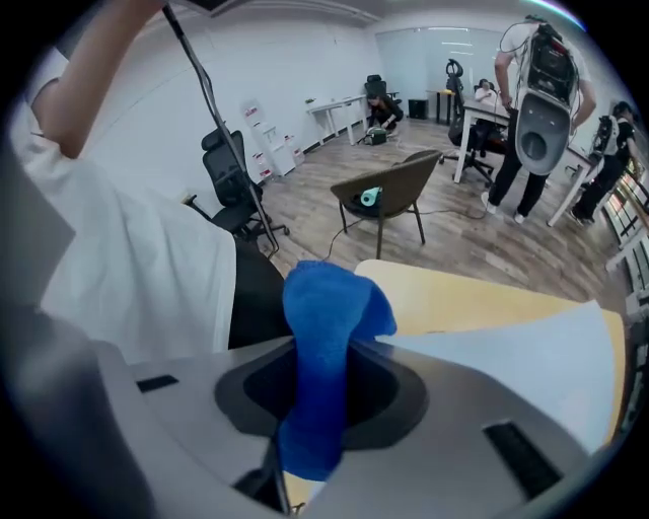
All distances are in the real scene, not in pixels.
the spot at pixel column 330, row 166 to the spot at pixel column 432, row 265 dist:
193 cm
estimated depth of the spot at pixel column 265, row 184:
235 cm
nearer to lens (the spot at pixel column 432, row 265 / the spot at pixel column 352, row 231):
the spot at pixel column 432, row 265
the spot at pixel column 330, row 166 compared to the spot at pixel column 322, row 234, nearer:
the spot at pixel column 322, row 234
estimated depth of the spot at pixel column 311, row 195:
172 cm
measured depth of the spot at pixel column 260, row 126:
175 cm
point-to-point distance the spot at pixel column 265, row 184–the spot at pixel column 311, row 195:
120 cm
